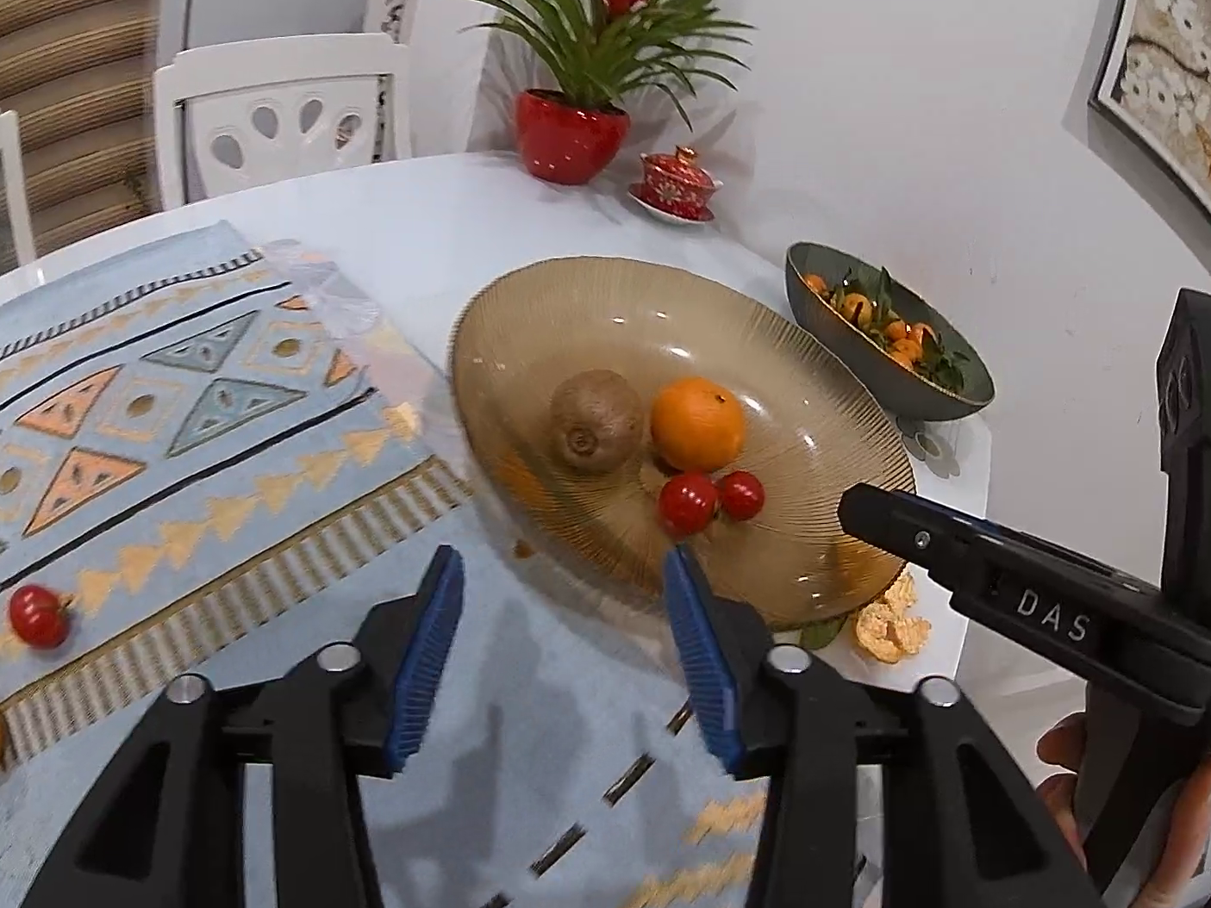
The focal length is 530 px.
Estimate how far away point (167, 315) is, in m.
0.281
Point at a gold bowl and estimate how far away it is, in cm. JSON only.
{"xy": [653, 324], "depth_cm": 36.6}
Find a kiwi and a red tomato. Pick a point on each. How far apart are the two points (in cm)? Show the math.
Kiwi: pixel (596, 409), depth ≈ 27.6 cm
Red tomato: pixel (687, 502), depth ≈ 26.7 cm
Difference across the image ≈ 6.7 cm
Depth difference = 27.6 - 26.7 = 0.9 cm
Total distance = √(difference across the image² + depth difference²) = √(6.7² + 0.9²) = 6.8 cm
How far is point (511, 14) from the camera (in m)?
0.537
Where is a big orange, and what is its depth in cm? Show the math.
Pixel: (696, 417)
Edges: (651, 425), (745, 425)
Apparent size = 745 - 651 = 94 px
Actual size ≈ 5.5 cm
Depth = focal length × actual size / apparent size = 530 × 5.5 / 94 = 31.0 cm
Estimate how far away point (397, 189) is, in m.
0.537
